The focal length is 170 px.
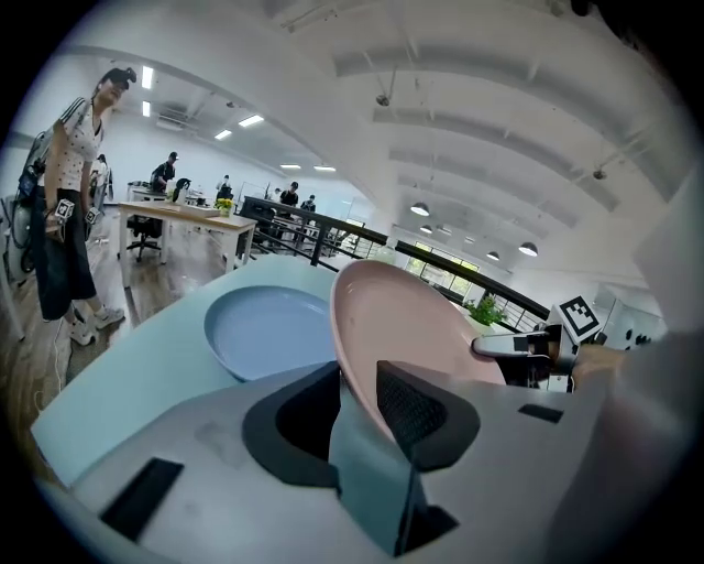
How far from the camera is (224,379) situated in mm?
146

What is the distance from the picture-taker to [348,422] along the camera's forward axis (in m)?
0.157

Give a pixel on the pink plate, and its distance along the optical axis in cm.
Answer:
(396, 318), 18.6 cm

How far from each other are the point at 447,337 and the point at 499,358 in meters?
0.088

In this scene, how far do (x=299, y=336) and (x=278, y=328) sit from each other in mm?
39

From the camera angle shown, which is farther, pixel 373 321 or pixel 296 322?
pixel 296 322

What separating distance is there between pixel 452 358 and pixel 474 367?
0.116ft

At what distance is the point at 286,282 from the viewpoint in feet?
1.543

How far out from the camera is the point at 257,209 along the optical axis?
218.8 centimetres

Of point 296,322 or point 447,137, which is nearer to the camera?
point 296,322

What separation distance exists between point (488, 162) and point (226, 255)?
5.548 meters

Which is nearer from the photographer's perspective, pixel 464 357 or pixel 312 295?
pixel 464 357

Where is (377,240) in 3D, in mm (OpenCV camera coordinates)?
(174, -304, 1226)

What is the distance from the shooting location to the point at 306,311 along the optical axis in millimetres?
349

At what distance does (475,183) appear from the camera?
3.521 metres

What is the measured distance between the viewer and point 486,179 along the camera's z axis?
3154mm

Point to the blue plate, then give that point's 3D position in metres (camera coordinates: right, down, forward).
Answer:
(264, 332), at (-0.149, 0.085, 0.248)

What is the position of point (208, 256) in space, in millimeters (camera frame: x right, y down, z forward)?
(-2268, -384, 2072)

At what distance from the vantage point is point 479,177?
328.2 cm
